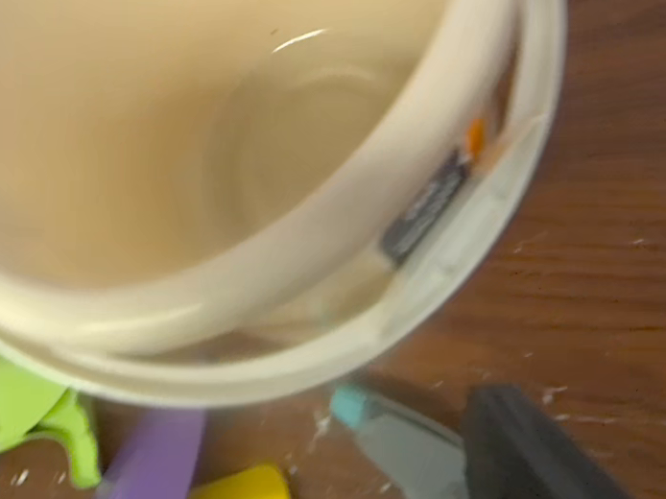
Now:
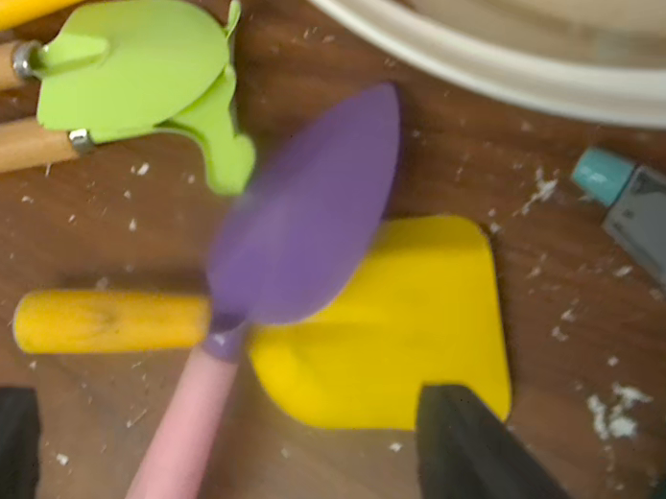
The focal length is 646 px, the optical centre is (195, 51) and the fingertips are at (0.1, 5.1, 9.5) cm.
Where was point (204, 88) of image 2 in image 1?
[63, 390]
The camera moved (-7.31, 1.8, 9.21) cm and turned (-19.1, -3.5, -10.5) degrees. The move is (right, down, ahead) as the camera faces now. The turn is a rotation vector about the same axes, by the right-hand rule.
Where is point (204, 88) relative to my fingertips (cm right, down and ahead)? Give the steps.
In image 1: (63, 390)
Lens distortion: small
Without the rotation = (63, 390) rotated by (19.1, 3.5, 10.5) degrees = (80, 125)
Parallax in x = 80 - 204 = -124 px
Pixels from centre = 80 - 195 = -115 px
Depth = (focal length * move right - pixels from centre * move ahead) / parallax = (646 * (-7.31) - (-115) * 9.21) / (-124) = (-4722.26 - (-1059.15)) / (-124) = -3663.11 / (-124) = 29.5 cm
Right of the camera = (x - centre x) * depth / focal length = (204 - 195) * 29.5 / 646 = 0.4 cm
Down from the camera = (y - centre y) * depth / focal length = (88 - 51) * 29.5 / 646 = 1.7 cm
From the fingertips = (right, down, depth) - fingertips = (0.4, 1.7, 29.5) - (0.1, 5.1, 9.5) = (0.3, -3.4, 20.0) cm
Would closing now pinch that exact spot? no
